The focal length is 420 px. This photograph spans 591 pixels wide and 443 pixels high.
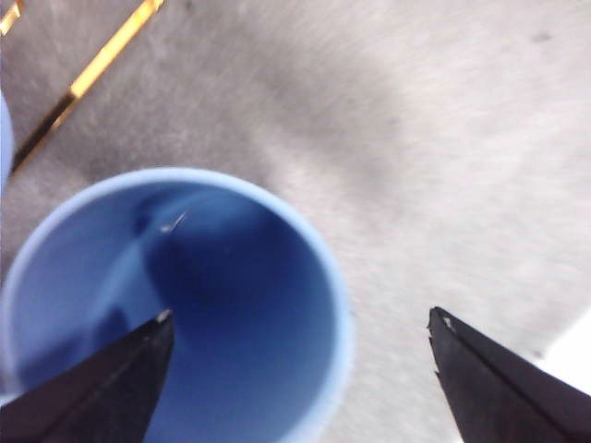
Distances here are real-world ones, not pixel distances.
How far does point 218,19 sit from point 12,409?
171 millimetres

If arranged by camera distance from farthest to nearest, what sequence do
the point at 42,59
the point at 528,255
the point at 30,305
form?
the point at 528,255, the point at 42,59, the point at 30,305

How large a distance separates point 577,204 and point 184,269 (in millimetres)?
197

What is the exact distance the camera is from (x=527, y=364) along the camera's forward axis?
8.9 centimetres

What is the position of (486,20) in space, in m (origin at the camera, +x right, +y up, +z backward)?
(0.086, 0.094, -0.196)

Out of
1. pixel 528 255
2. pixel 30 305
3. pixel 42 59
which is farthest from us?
pixel 528 255

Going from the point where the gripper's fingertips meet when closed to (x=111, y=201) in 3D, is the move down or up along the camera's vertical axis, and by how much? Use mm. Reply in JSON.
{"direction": "up", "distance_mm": 36}

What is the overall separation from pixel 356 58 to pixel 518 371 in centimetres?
15.5

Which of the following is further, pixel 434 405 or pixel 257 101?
pixel 434 405

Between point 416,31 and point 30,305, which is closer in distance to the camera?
point 30,305

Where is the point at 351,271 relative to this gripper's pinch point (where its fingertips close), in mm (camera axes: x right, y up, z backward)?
(24, 4, -88)

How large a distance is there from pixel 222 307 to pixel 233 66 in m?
0.11

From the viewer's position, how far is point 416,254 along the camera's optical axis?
21.1 centimetres

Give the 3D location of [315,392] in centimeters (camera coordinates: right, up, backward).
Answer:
(0.4, -4.9, -12.2)

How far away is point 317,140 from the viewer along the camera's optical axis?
201mm

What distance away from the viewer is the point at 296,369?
0.445 feet

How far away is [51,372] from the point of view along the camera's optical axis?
113 mm

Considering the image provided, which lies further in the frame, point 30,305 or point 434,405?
point 434,405

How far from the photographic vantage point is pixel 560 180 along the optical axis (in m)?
0.21

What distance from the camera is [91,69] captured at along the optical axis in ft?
0.62

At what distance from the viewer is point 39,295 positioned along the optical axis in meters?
0.11

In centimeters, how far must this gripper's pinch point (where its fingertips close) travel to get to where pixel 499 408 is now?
5.5

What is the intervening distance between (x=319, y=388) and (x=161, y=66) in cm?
15.5

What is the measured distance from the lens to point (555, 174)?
20.9 centimetres

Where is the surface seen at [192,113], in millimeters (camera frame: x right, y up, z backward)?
(-51, 50, -196)

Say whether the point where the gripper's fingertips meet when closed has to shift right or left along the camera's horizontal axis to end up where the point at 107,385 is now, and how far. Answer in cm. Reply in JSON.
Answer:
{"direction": "left", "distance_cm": 4.1}
